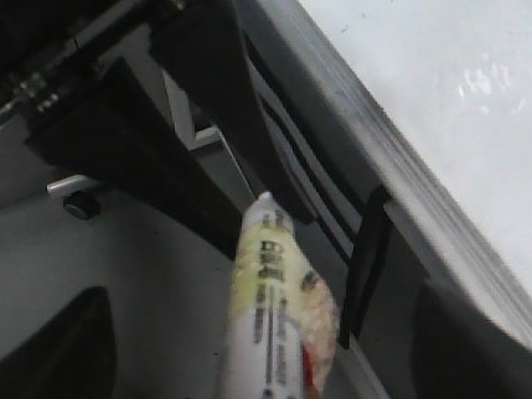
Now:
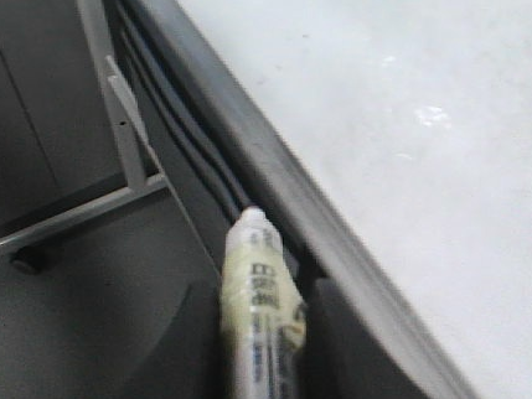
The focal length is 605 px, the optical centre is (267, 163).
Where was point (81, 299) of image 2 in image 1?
[130, 243]
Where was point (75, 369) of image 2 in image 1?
[124, 309]
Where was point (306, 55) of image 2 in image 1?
[394, 4]
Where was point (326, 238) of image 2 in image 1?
[411, 188]
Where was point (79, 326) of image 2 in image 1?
[128, 269]
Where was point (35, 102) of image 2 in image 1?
hidden
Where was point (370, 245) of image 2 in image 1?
[456, 196]
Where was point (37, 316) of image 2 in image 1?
[89, 258]
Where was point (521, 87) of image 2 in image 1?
out of view
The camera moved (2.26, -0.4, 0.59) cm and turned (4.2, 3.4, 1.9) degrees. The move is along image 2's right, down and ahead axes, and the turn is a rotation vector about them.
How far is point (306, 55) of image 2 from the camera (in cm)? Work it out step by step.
In image 1: (394, 4)
Lens distortion: small
With the camera's turn undone = (394, 4) rotated by (-4.2, -3.4, -1.9) degrees = (351, 49)
Shift in x = 351 − 306 = 45 px
Pixels from centre = 351 − 267 = 84 px
Depth = (focal length × move right − pixels from centre × move ahead) / shift = (605 × 2.26 − 84 × 0.59) / 45 = (1367.3 − 49.56) / 45 = 1317.74 / 45 = 29.3 cm
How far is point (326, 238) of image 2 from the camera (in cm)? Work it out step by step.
In image 1: (411, 188)
Lens distortion: small
With the camera's turn undone = (411, 188) rotated by (-4.2, -3.4, -1.9) degrees = (376, 228)
Shift in x = 376 − 326 = 50 px
Pixels from centre = 376 − 267 = 109 px
Depth = (focal length × move right − pixels from centre × move ahead) / shift = (605 × 2.26 − 109 × 0.59) / 50 = (1367.3 − 64.31) / 50 = 1302.99 / 50 = 26.1 cm
